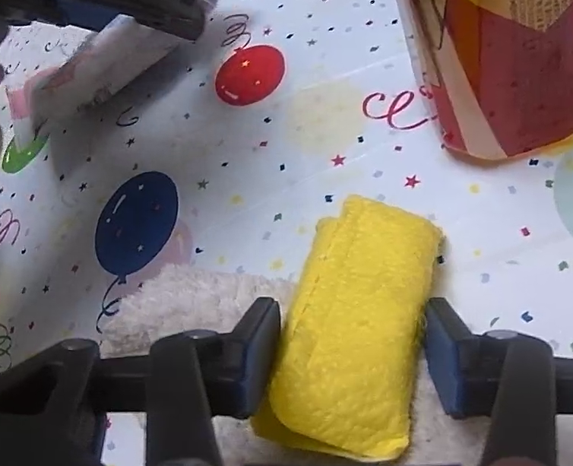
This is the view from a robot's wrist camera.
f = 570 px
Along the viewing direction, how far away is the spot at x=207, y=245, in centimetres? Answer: 22.1
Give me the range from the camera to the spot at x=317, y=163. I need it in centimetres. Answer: 22.3
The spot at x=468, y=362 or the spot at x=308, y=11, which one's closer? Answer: spot at x=468, y=362
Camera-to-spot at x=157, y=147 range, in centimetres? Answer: 26.4
